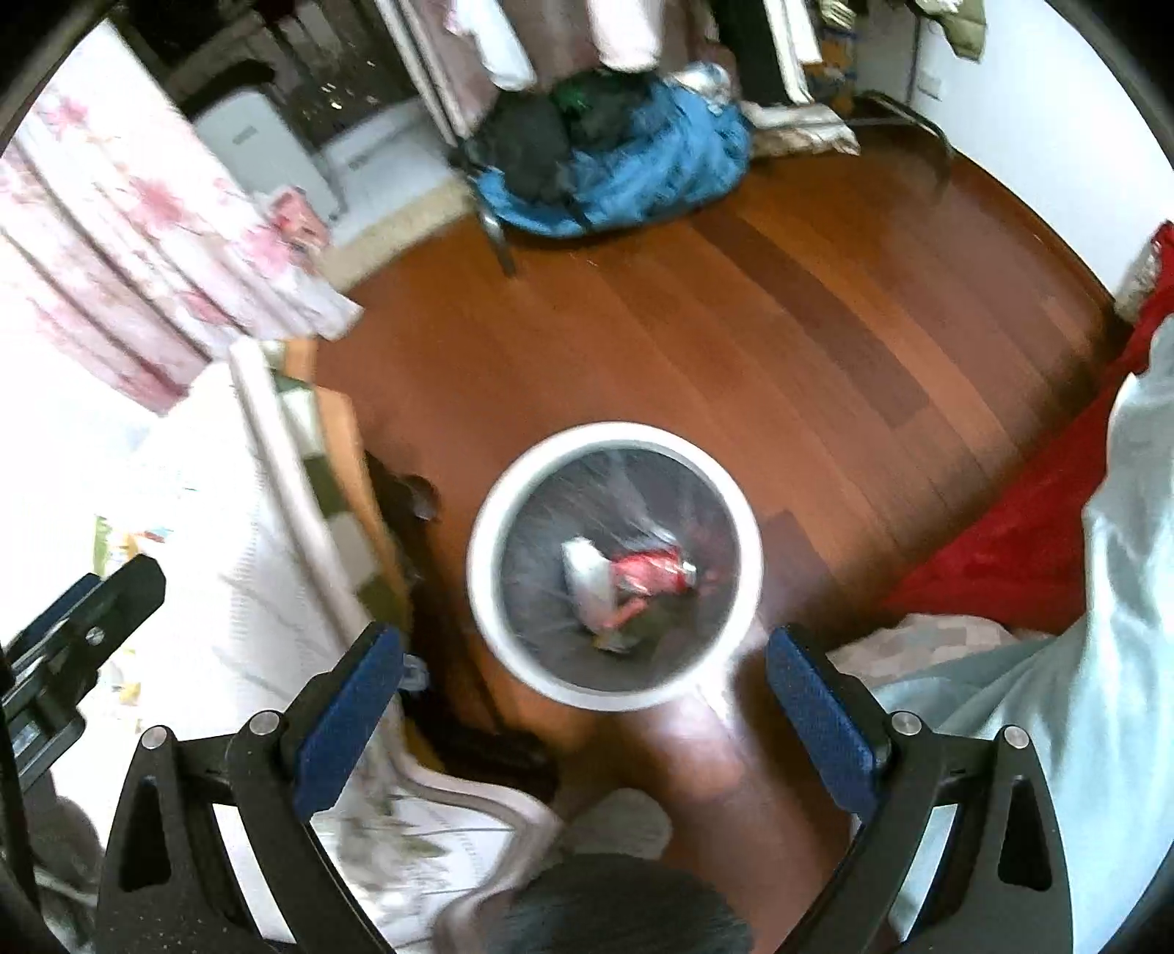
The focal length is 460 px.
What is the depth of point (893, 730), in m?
0.062
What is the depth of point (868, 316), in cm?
67.8
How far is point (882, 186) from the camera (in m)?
0.781
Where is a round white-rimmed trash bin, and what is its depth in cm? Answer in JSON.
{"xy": [613, 485], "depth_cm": 48.3}
